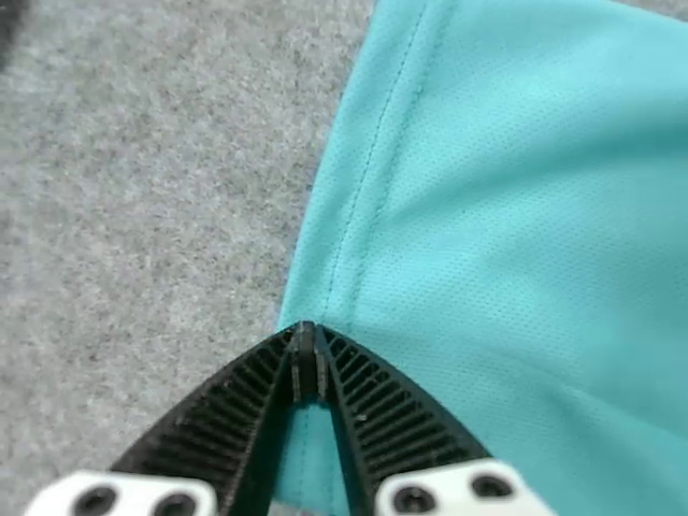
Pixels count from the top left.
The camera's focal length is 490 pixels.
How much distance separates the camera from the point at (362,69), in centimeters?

Around 13.3 centimeters.

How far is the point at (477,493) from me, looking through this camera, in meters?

The camera is 0.075 meters from the point at (477,493).

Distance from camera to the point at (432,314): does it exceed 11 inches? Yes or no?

No.

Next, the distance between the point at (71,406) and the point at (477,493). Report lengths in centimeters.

~11.5 centimeters

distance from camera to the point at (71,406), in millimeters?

About 138 millimeters.

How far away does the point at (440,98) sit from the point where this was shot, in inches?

Maybe 5.2 inches.

